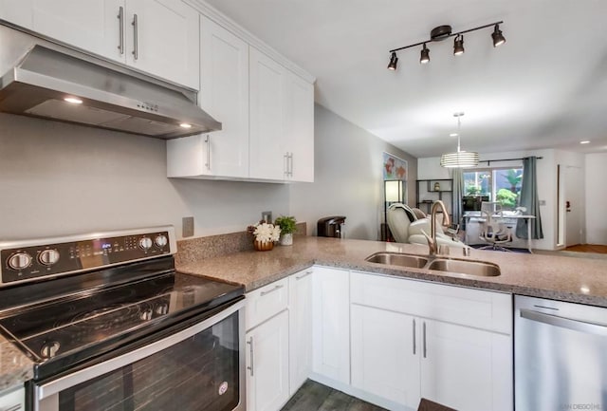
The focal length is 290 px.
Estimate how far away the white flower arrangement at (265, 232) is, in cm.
217.8
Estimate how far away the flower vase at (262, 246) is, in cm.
219.1
